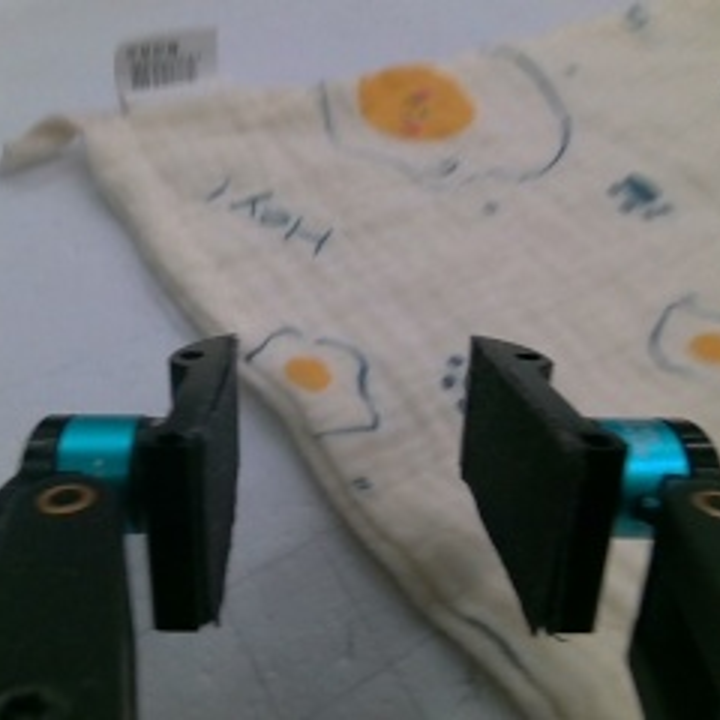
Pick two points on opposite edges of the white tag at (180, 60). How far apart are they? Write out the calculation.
Physical size ≈ 3.5 cm
Endpoints: (115, 77), (217, 51)
Apparent size = sqrt((217 - 115)^2 + (77 - 51)^2) = 105 px
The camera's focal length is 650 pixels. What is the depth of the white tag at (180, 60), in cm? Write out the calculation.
Distance = focal length * physical size / apparent size = 650 * 3.5 / 105 = 21.7 cm
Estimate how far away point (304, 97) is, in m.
0.202
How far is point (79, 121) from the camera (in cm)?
18.8
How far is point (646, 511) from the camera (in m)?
0.075
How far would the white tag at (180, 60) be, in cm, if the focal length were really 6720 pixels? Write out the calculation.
Distance = focal length * physical size / apparent size = 6720 * 3.5 / 105 = 224.0 cm
